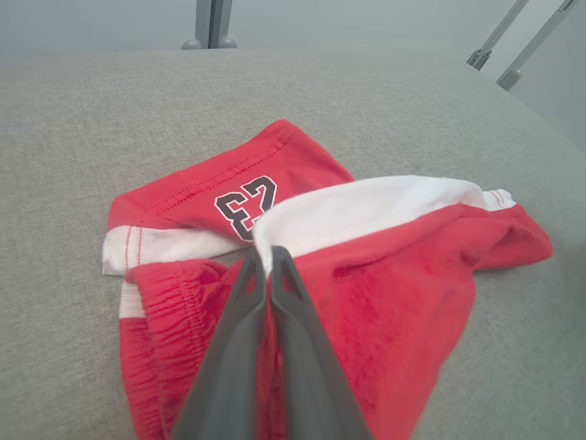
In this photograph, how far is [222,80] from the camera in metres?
0.278

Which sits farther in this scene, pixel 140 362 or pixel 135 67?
pixel 135 67

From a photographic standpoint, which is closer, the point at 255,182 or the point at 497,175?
the point at 255,182

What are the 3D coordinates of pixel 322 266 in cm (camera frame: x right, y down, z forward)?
(1.3, 2.1, 13.6)

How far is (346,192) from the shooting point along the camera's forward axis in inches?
6.19

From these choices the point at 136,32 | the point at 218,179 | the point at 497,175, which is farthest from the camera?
the point at 136,32

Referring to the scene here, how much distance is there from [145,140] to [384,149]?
20.0cm

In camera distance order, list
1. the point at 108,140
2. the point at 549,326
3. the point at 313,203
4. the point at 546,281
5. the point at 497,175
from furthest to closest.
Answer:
1. the point at 497,175
2. the point at 546,281
3. the point at 549,326
4. the point at 108,140
5. the point at 313,203

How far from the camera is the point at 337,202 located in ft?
0.502

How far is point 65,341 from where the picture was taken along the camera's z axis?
0.120 m

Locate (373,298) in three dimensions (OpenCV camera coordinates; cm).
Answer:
(4.0, 3.9, 15.1)

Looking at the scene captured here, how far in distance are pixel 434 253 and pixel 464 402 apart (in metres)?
0.087

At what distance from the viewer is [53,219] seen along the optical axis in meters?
0.150

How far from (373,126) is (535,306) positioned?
0.658 feet

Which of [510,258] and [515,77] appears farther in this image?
[515,77]

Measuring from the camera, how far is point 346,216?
6.04 inches

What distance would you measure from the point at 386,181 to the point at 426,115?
0.228 m

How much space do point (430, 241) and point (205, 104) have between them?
0.198 meters

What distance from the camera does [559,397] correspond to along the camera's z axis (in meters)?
0.196

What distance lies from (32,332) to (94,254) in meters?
0.043

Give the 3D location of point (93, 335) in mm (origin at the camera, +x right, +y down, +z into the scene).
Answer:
(-90, 52, 125)

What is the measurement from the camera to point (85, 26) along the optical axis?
0.452m

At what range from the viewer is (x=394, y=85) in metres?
0.384
